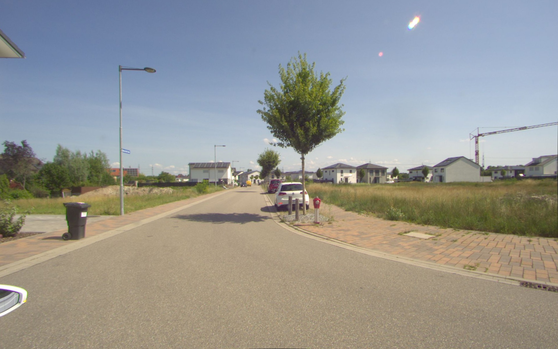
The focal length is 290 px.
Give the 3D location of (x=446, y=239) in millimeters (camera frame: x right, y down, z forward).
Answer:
(4384, 1506, 7475)

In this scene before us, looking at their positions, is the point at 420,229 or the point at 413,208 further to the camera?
the point at 413,208

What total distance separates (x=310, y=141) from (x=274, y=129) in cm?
153

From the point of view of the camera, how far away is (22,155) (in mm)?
41893

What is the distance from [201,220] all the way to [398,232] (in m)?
7.40

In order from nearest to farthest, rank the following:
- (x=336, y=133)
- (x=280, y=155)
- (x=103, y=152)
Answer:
(x=336, y=133), (x=280, y=155), (x=103, y=152)

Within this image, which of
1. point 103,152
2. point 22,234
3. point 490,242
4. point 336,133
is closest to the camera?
point 490,242

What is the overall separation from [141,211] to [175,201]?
7.39 m

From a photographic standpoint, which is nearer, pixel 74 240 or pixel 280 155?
pixel 74 240

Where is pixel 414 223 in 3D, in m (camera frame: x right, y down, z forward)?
(4.61, 1.43, 9.76)

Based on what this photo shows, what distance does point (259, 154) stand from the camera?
40.9 metres

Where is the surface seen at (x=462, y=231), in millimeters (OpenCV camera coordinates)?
(5260, 1423, 8193)

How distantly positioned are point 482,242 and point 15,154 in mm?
56803

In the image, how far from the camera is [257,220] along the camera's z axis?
1188 cm

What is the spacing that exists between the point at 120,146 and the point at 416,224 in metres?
12.4

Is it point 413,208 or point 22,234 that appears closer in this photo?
point 22,234

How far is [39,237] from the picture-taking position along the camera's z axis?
759 centimetres

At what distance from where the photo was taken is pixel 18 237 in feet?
24.7

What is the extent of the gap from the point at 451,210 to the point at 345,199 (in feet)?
25.8

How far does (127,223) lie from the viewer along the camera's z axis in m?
10.3

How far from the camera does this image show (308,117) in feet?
37.7

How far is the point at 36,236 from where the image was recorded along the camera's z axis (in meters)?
7.61

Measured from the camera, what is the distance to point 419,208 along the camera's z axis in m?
11.2
